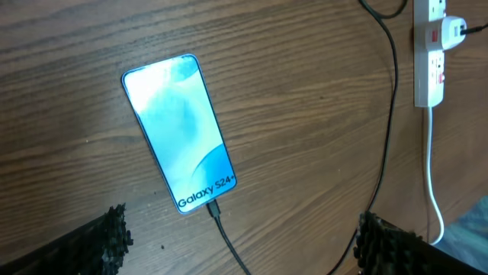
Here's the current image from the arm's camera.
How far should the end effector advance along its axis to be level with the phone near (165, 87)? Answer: 6.6 in ahead.
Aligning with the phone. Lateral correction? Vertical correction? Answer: Shift it 3.1 in to the left and 0.4 in up.
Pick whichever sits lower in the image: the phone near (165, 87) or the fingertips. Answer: In the image, the fingertips appear lower than the phone near (165, 87).
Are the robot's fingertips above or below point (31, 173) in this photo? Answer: In the photo, the robot's fingertips are below point (31, 173).
